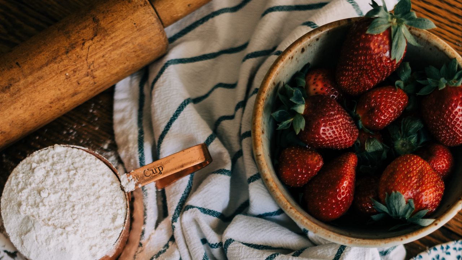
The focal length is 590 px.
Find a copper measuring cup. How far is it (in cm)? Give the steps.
Position in the image: (157, 175)
Edge pixels: (100, 258), (204, 143)
Span in the image = √((204 - 100)² + (258 - 143)²) = 155 px
True span ≈ 10.0 cm
Depth = focal length · true span / span in the image = 590 · 10.0 / 155 = 38.1 cm
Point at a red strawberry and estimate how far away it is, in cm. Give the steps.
Position in the image: (332, 189)
Edge pixels: (315, 217), (352, 152)
Span in the image = √((352 - 315)² + (217 - 152)²) = 75 px
True span ≈ 4.5 cm
Depth = focal length · true span / span in the image = 590 · 4.5 / 75 = 35.4 cm
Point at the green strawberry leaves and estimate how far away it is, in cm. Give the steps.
Position in the image: (292, 103)
Edge pixels: (287, 128), (308, 63)
Span in the image = √((308 - 287)² + (128 - 63)²) = 68 px
True span ≈ 4.1 cm
Depth = focal length · true span / span in the image = 590 · 4.1 / 68 = 35.6 cm
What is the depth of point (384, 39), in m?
0.34
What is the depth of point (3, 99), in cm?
38.0
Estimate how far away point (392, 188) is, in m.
0.34
